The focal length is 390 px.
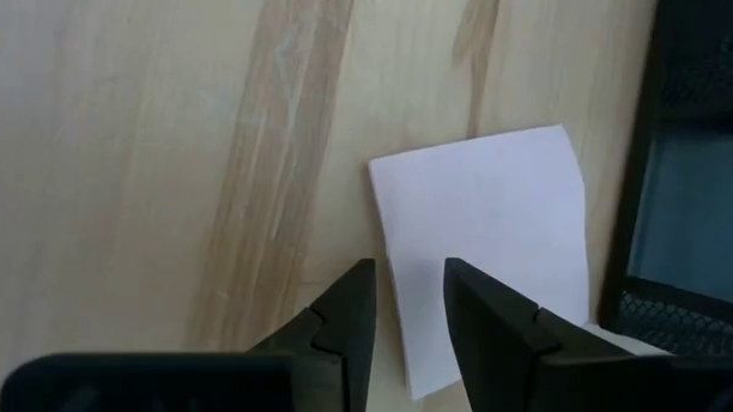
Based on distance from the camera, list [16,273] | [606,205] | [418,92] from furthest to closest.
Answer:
[606,205] > [418,92] > [16,273]

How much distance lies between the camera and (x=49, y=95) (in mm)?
85

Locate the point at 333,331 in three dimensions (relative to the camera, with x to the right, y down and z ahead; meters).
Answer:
(-0.005, 0.021, 0.064)

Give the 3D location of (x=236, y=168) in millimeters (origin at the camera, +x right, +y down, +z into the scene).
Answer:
(-33, -10, 100)

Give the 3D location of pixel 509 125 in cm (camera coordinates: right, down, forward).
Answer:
(4.8, -2.7, 12.8)

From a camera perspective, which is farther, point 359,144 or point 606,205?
point 606,205

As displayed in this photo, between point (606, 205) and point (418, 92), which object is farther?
point (606, 205)

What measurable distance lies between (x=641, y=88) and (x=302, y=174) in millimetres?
134

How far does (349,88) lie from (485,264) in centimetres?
6.9

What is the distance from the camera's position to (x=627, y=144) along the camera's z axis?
0.147 m

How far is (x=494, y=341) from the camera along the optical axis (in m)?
0.070

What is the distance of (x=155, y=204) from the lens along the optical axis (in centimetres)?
9.4

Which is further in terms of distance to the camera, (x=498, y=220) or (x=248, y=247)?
(x=498, y=220)

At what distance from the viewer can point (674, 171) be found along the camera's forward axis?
0.477 ft

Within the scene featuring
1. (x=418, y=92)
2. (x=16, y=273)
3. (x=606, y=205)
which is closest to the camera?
(x=16, y=273)

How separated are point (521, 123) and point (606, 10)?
57mm

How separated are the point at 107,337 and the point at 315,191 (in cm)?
6.1

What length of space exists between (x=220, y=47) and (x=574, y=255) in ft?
0.431

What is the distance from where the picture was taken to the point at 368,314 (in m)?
0.084

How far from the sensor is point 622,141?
0.480ft

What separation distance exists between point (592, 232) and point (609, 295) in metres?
0.024

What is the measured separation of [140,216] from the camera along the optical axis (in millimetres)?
93

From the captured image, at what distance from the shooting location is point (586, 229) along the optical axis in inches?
5.66
